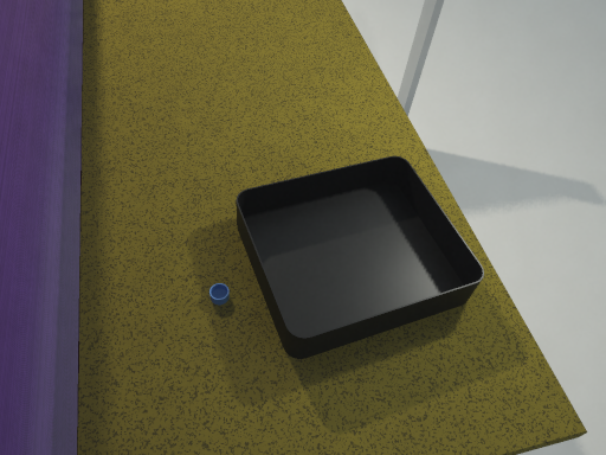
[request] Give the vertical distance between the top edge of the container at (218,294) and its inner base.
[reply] ~13 mm.
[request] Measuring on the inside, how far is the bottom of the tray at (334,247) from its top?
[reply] ~72 mm.
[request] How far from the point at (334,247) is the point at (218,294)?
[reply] ~231 mm.
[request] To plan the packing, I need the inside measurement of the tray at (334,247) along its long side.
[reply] ~346 mm.
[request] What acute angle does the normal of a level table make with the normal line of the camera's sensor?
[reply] ~38°.
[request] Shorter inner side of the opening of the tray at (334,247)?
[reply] ~303 mm.
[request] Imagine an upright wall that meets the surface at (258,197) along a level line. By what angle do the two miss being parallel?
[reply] ~0°.
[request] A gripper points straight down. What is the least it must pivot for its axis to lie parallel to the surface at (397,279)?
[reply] ~90°.
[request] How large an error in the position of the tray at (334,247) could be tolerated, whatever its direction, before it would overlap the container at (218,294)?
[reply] ~54 mm.
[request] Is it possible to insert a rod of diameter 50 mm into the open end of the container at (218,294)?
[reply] No.
